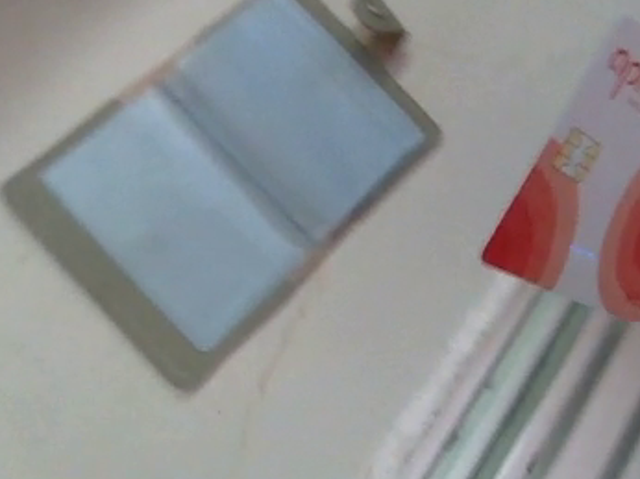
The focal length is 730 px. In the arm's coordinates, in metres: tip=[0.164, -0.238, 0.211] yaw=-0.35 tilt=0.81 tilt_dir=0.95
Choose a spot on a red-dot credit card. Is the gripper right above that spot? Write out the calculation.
Red-dot credit card: pixel (611, 187)
Spot straight below the gripper: (194, 412)
Gap right in the image ≈ 0.070 m
Gap up in the image ≈ 0.045 m
Image right, in the arm's axes = (cos(yaw), sin(yaw)) = (cos(-0.35), sin(-0.35)) = (0.939, -0.343)
Image up, in the arm's axes = (-sin(yaw), cos(yaw)) = (0.343, 0.939)
Move = gap right × image right + gap up × image up = 0.070 × (0.939, -0.343) + 0.045 × (0.343, 0.939) = (0.081, 0.018) m
New position = tip + move = (0.164, -0.238) + (0.081, 0.018) = (0.245, -0.220) m
Distance to move = √(0.081² + 0.018²) = 0.083 m
Lined up (within 0.02 m)? 0.083 ≥ 0.02, so no
